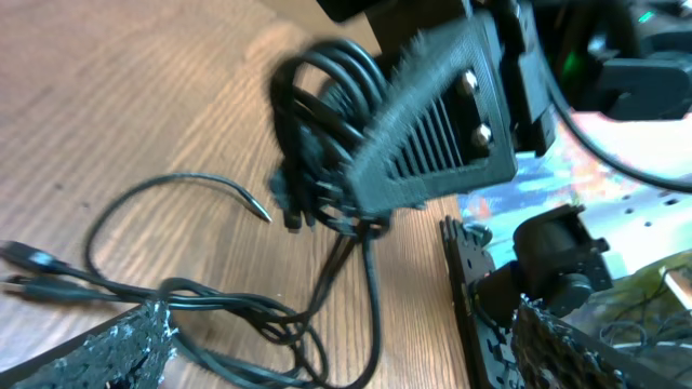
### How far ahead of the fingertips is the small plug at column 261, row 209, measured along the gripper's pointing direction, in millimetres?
251 mm

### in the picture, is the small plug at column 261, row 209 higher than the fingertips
Yes

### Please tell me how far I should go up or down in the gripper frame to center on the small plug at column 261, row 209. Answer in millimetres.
102 mm down

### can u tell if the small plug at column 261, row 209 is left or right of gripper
Left

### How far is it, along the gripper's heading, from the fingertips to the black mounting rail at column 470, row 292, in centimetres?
26.0 cm

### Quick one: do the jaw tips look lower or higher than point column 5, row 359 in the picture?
Higher

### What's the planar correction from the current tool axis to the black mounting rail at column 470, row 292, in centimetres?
15.0 cm to the right, 22.2 cm down

